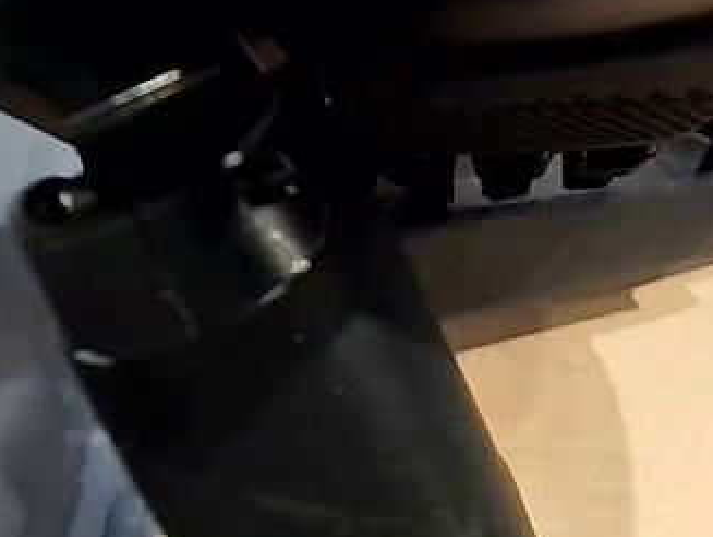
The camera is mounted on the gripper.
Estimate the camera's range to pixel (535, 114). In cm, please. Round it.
7 centimetres.
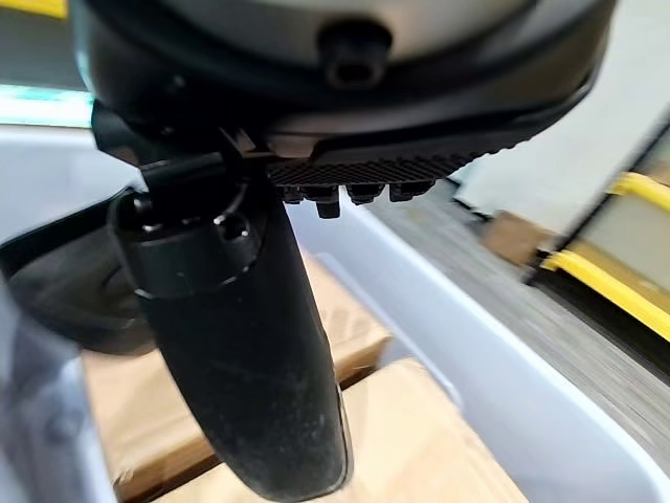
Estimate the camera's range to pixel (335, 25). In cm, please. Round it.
4 centimetres.
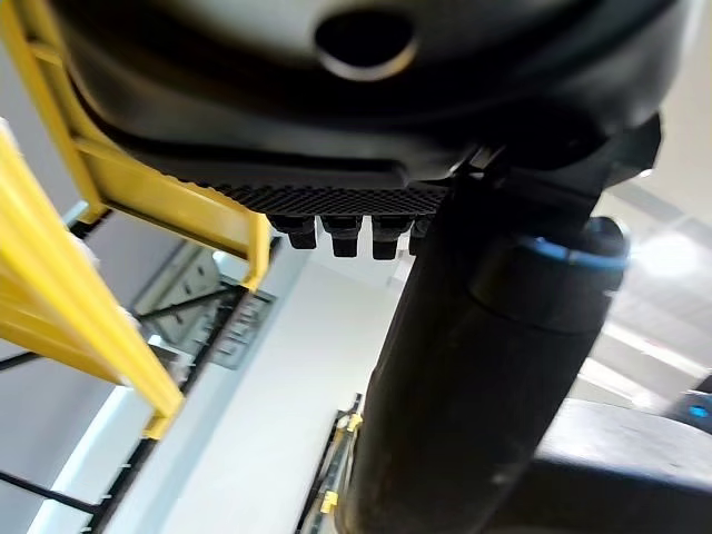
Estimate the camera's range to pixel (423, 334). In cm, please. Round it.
8 centimetres.
